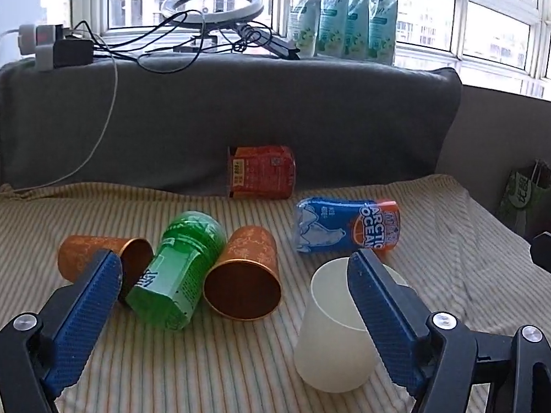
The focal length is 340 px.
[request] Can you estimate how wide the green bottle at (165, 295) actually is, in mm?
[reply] 51 mm
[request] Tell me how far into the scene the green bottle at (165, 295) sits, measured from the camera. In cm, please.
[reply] 25.8 cm
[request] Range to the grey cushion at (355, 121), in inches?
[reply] 21.4 in
